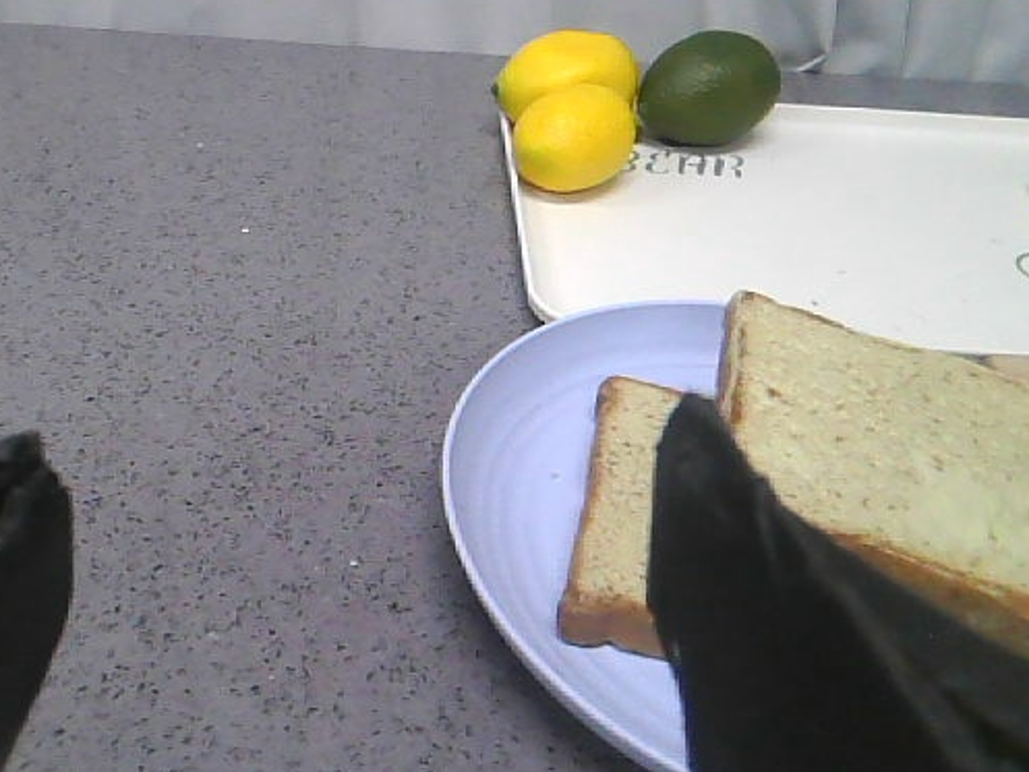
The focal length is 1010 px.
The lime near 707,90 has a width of 7.8 centimeters.
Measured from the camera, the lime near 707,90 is 58.6 centimeters away.
